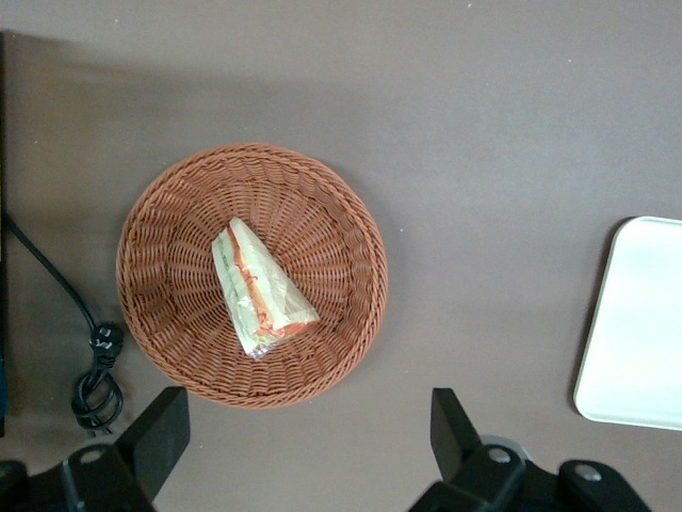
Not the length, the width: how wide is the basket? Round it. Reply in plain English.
About 11 inches, judging by the image.
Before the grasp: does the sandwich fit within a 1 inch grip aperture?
Nope.
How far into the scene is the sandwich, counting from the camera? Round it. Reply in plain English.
Estimated at 16 inches.
